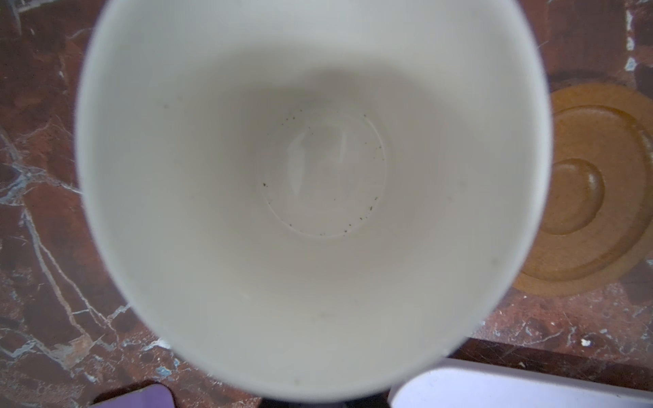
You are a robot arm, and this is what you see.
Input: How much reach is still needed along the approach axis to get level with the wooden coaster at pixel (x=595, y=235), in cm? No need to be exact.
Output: 5 cm
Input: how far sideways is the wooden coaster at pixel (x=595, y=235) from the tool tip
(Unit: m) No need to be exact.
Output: right 0.16 m
